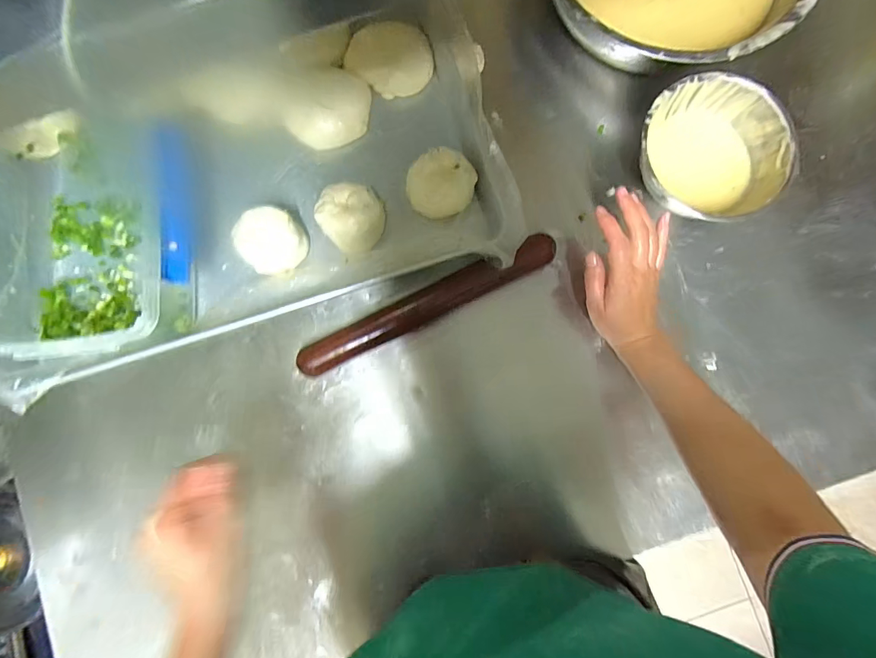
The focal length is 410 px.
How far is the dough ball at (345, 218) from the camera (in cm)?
48.2
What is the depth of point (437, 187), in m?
0.458
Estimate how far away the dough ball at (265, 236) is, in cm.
48.5
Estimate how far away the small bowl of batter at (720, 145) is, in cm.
47.6
